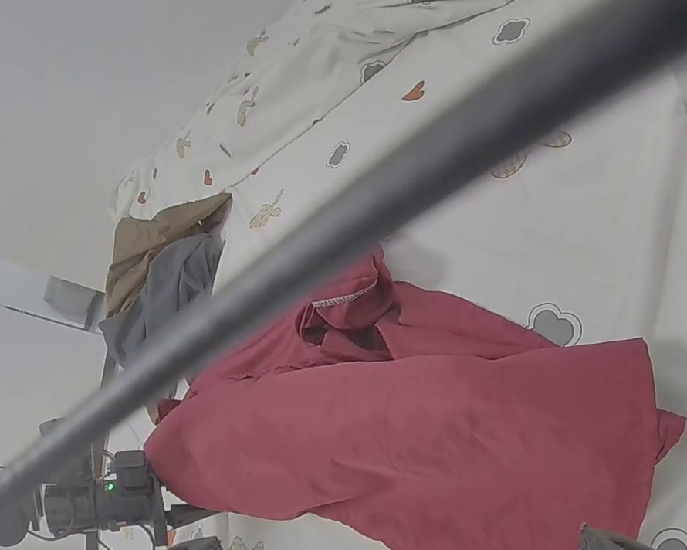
What is the true 3D distance from the point at <238, 198> to the point at <262, 175>?
A. 0.020 m B. 0.145 m C. 0.075 m D. 0.039 m
C
From the camera's point of view, which is nearer: the point at <216, 31> or the point at <526, 494>?
A. the point at <526, 494> B. the point at <216, 31>
A
Determine the additional camera distance of the point at <204, 290> over the point at <194, 439>.
A. 0.371 m B. 0.217 m
A
1.6 m — is the point at <262, 175> closer than that to the camera?
A. No B. Yes
B
Tell me: the point at <475, 505> or the point at <238, 198>, which is nearer the camera?
A. the point at <475, 505> B. the point at <238, 198>
A
How far apart are the point at <194, 439> and the point at <204, 290> in real space, point to point?
A. 0.276 m B. 0.408 m
B
